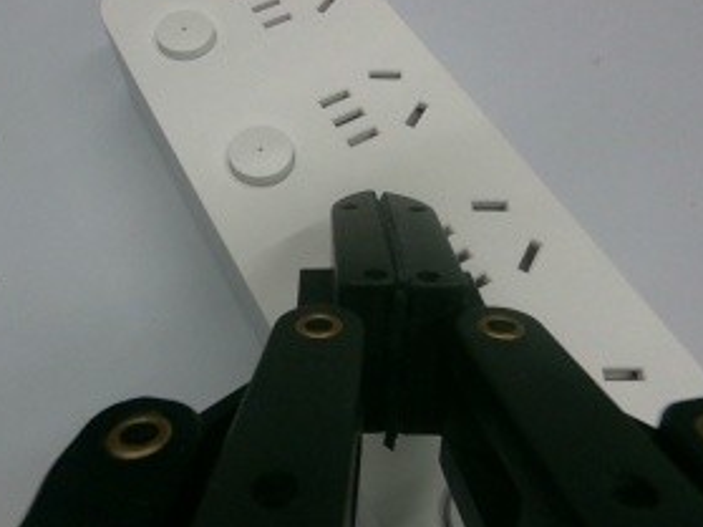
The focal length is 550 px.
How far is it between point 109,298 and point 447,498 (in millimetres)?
97

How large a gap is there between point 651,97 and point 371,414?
15.0 cm

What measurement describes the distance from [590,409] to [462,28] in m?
0.156

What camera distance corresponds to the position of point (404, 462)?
0.085 meters

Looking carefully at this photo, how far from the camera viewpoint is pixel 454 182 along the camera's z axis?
11.9cm

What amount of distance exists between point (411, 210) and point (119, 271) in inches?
3.25

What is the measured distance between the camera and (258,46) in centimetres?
13.4

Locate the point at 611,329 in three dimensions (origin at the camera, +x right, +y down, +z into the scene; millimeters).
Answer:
(50, 13, 106)

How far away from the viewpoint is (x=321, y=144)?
12.2cm

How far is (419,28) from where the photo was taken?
0.183 m

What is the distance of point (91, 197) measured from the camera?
15.0cm

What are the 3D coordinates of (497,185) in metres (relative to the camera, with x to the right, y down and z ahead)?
(0.032, -0.017, 0.119)

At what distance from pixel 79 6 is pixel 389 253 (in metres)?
0.160

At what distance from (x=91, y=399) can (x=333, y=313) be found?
8.1 cm

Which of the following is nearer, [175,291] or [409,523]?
[409,523]

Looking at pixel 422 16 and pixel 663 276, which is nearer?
pixel 663 276

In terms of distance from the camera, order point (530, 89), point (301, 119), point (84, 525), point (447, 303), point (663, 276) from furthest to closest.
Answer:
1. point (530, 89)
2. point (663, 276)
3. point (301, 119)
4. point (447, 303)
5. point (84, 525)

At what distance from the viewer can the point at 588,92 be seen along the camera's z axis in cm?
17.5

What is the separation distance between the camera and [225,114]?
12.5 centimetres

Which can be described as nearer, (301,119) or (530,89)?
(301,119)

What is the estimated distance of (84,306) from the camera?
136 millimetres

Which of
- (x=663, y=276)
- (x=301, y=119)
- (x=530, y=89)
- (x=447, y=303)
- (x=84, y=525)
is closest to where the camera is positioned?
(x=84, y=525)

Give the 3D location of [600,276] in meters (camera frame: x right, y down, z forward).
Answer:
(0.050, 0.003, 0.111)
